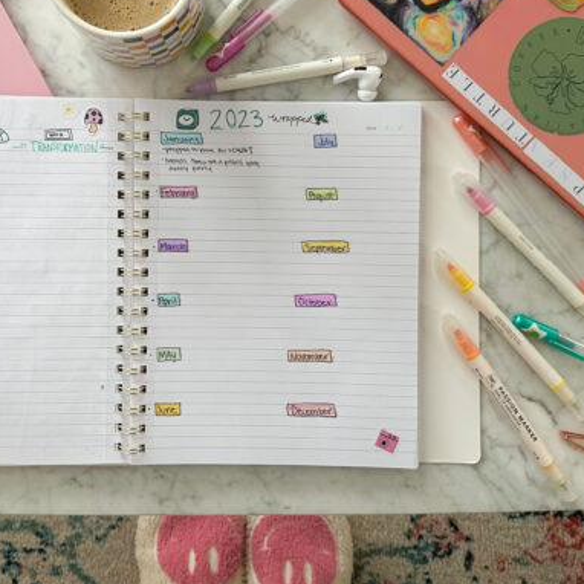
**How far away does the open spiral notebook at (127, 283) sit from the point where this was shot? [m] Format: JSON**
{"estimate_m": 0.640}

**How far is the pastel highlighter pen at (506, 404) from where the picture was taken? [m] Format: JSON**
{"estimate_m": 0.645}

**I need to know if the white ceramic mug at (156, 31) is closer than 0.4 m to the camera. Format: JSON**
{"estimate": false}

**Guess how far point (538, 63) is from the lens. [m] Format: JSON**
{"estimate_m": 0.637}

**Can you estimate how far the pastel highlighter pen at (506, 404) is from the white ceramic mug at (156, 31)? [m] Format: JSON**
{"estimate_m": 0.316}

